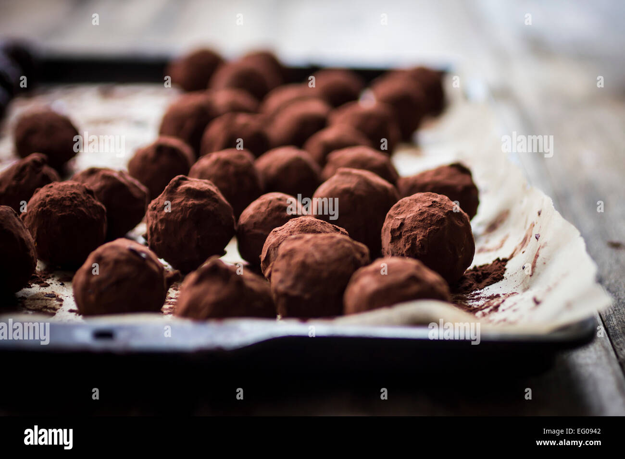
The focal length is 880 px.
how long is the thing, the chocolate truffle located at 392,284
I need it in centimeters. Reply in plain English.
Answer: Looks like 3.0 cm.
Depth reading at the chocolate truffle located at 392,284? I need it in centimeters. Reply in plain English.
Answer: Roughly 26.8 cm.
